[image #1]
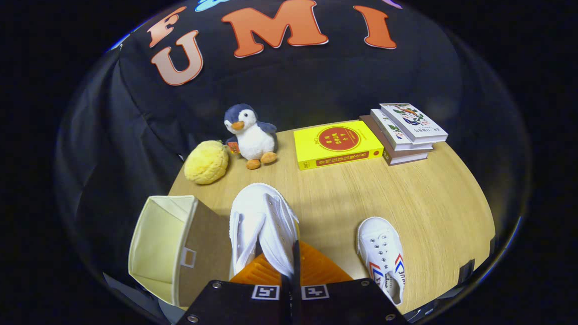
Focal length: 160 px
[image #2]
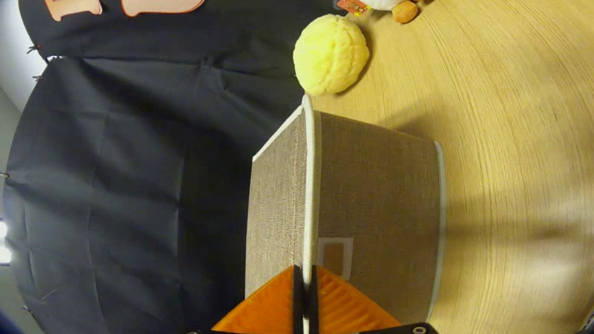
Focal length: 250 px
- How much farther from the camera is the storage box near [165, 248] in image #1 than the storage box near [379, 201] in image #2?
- 10 cm.
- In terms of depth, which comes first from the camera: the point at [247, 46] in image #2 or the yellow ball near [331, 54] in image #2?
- The yellow ball near [331, 54] in image #2.
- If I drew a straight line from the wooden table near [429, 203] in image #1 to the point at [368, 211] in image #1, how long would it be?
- ~18 cm.
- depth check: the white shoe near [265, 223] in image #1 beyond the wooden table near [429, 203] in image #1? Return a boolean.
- False
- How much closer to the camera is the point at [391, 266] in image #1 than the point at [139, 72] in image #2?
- 67 cm.
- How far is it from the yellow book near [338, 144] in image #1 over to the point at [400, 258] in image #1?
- ~38 cm.
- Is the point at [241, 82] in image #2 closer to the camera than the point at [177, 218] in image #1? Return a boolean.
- False
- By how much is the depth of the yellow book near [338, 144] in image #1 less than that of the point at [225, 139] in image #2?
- 48 cm.
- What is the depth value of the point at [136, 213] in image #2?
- ~80 cm.
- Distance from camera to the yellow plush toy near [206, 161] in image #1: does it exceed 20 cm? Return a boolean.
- True
